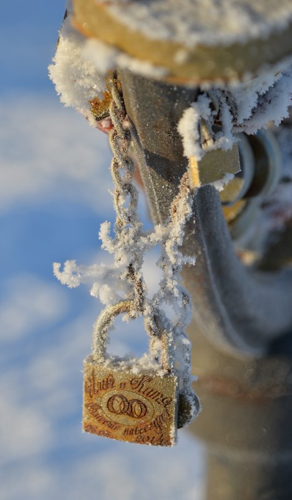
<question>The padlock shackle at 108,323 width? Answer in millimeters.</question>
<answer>My estimate is 41 millimeters.</answer>
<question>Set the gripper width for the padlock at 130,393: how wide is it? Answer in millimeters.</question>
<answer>About 51 millimeters.</answer>
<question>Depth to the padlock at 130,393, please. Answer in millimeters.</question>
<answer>Maybe 388 millimeters.</answer>
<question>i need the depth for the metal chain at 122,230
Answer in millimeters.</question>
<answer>372 millimeters.</answer>
